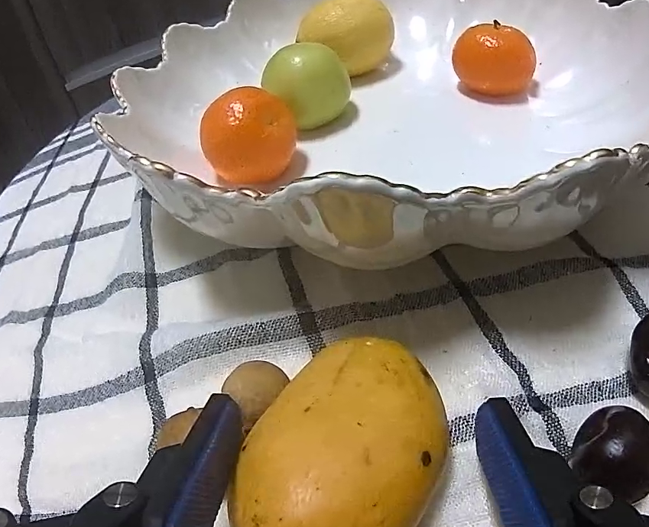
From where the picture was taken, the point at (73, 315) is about 19.5cm away.
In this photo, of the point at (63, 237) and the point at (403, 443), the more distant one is the point at (63, 237).
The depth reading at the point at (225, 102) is 19.9cm.
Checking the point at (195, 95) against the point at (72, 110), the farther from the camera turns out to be the point at (72, 110).
